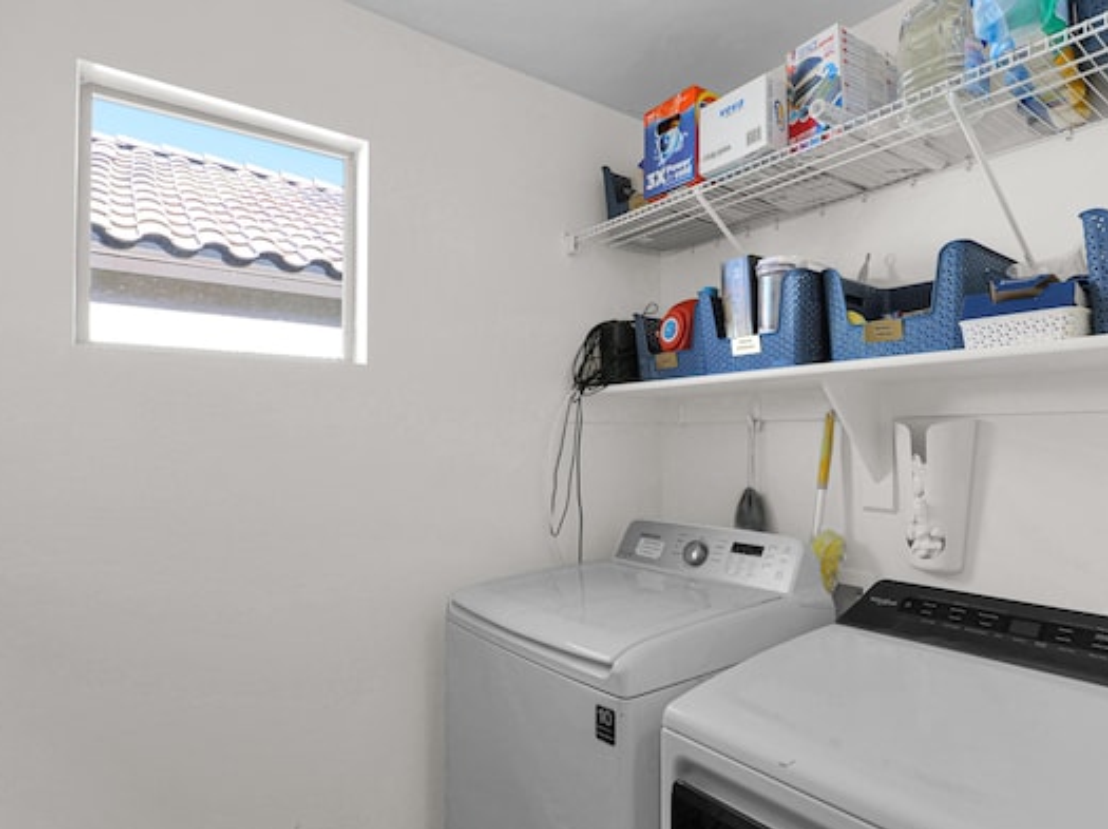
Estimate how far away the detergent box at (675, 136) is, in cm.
181.3
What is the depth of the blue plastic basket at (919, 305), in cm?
135.2
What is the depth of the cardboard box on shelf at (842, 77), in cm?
149.7
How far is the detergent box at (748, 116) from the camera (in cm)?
158.8
